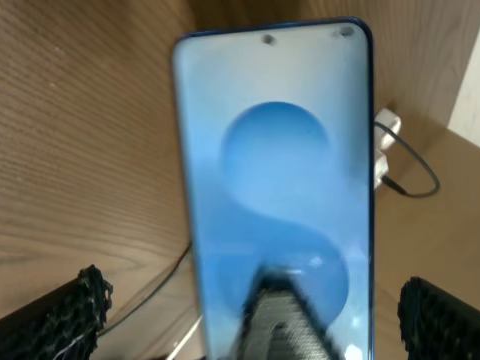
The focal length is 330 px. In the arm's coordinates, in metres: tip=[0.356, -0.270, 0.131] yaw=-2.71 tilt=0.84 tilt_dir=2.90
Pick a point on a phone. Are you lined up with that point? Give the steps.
Phone: at (274, 81)
Going straight down, the gripper lands at: (66, 74)
Error right in the image ≈ 0.049 m
Error up in the image ≈ 0.025 m (measured in the arm's xy plane; from this camera angle, the point appears below the landing spot)
Image right, in the arm's axes = (cos(yaw), sin(yaw)) = (cos(-2.71), sin(-2.71)) = (-0.908, -0.418)
Image up, in the arm's axes = (-sin(yaw), cos(yaw)) = (0.418, -0.908)
Move = error right × image right + error up × image up = 0.049 × (-0.908, -0.418) + 0.025 × (0.418, -0.908) = (-0.034, -0.043) m
Goal = tip + move = (0.356, -0.270) + (-0.034, -0.043) = (0.322, -0.313) m
Length of the move = √((-0.034)² + (-0.043)²) = 0.055 m
Lined up (within 0.02 m)? 0.055 ≥ 0.02, so no
